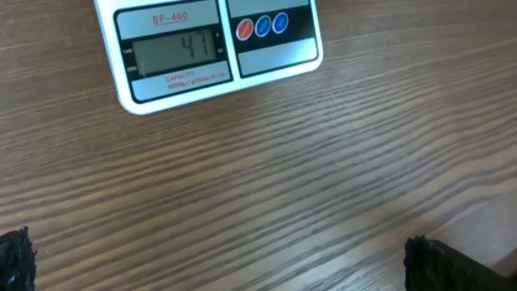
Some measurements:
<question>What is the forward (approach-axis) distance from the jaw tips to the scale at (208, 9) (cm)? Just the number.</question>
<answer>18.5</answer>
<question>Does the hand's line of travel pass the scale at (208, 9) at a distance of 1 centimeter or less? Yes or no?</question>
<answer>no</answer>
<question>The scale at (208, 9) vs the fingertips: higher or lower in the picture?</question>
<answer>higher</answer>
